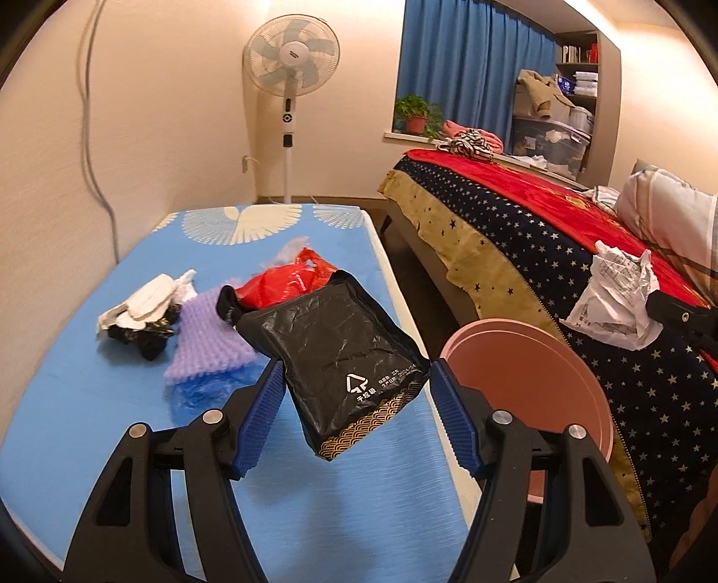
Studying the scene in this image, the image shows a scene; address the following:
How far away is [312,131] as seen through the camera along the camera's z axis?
1.350 metres

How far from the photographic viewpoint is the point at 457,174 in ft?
2.166

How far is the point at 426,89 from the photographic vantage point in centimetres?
177.5

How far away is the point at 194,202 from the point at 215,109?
35.9cm

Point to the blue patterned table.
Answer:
(81, 426)

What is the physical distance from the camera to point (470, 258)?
0.565 m

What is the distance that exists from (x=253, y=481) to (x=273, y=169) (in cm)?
160.8

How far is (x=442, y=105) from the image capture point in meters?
1.855

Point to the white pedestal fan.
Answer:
(291, 58)

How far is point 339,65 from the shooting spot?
1.145 metres

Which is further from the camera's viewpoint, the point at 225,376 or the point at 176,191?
the point at 176,191

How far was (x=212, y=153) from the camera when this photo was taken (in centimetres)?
76.9

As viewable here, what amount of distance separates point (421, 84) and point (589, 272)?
87.56 inches

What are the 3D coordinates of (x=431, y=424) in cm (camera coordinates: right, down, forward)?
(5.4, 9.8, 18.6)

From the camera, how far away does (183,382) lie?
0.608 ft

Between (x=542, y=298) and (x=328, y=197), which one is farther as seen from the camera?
(x=328, y=197)

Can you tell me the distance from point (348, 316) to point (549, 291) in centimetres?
37.1

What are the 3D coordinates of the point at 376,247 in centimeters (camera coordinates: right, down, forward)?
(2.8, -7.3, 44.1)

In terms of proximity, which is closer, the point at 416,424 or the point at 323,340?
the point at 323,340
